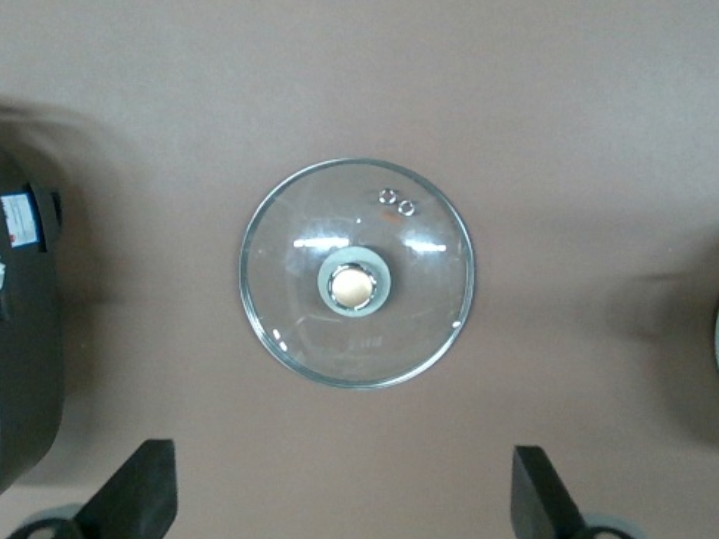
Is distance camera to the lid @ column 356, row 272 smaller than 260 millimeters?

No.

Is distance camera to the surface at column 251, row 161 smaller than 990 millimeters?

Yes.

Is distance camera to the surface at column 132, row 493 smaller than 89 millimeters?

No.

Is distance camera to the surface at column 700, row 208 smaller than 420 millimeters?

No.

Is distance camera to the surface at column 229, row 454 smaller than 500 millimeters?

No.

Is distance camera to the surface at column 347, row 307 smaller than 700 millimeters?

Yes.

